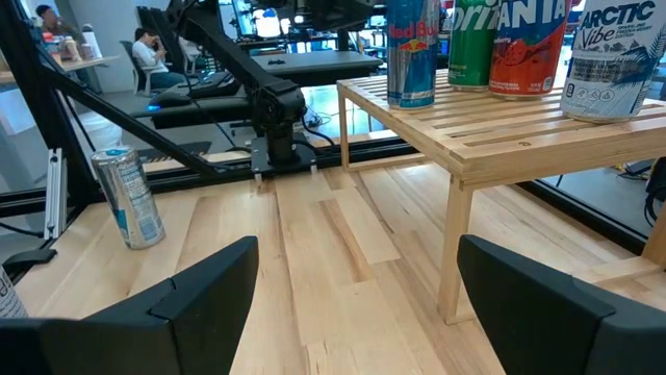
To find the green can at x=468, y=53 in a copy of this photo rotated 180 degrees, should you look on the right or left?
Left
To swap the places of the silver can at x=117, y=163 and the slim Red Bull can at x=412, y=17, which way in the image must the silver can at x=117, y=163 move, left or right?
Right
If the silver can at x=117, y=163 and the slim Red Bull can at x=412, y=17 are sorted by x with reverse=True, which ends up last, the slim Red Bull can at x=412, y=17 or the silver can at x=117, y=163?
The silver can
